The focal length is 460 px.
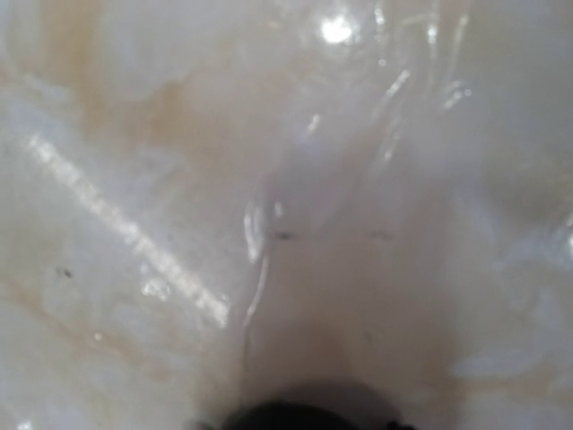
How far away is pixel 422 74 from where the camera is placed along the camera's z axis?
8.1 centimetres

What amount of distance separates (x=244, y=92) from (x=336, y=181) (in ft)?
0.08

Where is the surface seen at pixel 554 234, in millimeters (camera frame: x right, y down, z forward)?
(53, 4, 82)

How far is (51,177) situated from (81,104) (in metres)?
0.02

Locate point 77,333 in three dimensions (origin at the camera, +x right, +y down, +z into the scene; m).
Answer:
(-0.048, 0.027, 0.098)

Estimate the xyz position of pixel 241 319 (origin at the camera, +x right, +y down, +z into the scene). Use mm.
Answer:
(-9, 21, 93)

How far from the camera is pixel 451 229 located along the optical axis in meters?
0.09

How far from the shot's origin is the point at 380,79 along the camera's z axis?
82 millimetres

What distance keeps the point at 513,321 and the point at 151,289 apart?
0.07 metres

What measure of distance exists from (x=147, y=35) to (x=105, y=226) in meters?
0.04

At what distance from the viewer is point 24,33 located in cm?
8.8

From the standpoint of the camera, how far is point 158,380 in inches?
3.83

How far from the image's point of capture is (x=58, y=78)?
3.51 inches

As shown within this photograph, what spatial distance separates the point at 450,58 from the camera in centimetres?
8.0

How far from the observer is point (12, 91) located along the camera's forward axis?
0.298 ft

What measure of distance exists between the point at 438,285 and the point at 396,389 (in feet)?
0.08

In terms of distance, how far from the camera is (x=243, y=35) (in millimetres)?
84

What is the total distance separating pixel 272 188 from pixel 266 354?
0.113 ft
